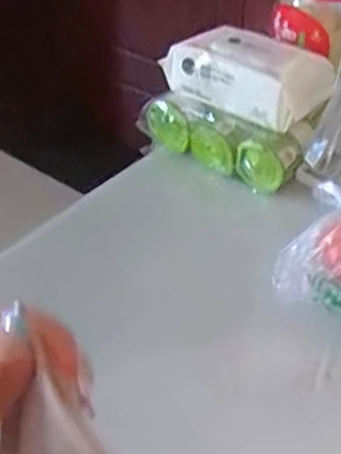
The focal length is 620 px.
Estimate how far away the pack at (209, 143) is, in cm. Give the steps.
Edge pixels: (140, 114), (295, 170)
Physical size ≈ 21.8 cm
Apparent size = √((295 − 140)² + (170 − 114)²) = 165 px
Depth = focal length × physical size ÷ apparent size = 620 × 21.8 ÷ 165 = 81.9 cm
